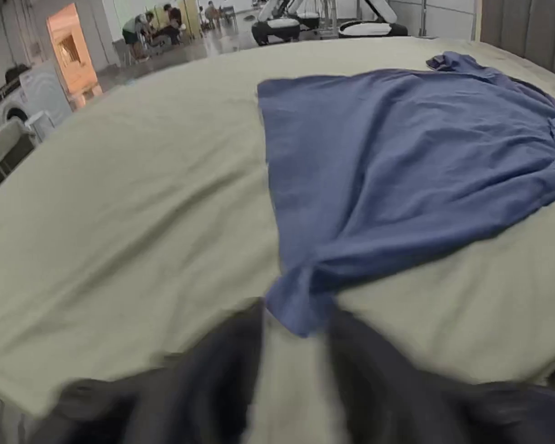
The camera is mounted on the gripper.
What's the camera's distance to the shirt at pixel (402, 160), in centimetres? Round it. About 25 cm
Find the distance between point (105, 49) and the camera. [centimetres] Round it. About 480 cm
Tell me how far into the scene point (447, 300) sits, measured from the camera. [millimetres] About 160 mm
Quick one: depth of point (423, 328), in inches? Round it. About 6 in
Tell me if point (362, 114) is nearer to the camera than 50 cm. Yes
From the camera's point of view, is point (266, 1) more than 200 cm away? Yes
